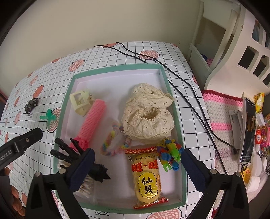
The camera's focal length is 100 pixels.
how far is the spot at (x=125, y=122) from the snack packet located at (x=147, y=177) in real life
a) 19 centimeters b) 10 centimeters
b
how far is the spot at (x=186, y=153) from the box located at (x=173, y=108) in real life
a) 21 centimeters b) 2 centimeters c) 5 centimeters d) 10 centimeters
d
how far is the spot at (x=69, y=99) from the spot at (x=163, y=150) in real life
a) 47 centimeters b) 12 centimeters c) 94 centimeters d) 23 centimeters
d
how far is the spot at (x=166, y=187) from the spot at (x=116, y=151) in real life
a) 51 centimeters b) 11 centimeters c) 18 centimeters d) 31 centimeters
b
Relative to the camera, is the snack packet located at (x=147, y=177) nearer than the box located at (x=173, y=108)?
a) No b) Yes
b
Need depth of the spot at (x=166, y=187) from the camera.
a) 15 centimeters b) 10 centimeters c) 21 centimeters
a
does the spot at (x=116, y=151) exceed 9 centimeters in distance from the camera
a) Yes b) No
a
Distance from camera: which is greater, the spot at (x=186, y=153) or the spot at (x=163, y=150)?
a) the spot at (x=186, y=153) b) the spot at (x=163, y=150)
b
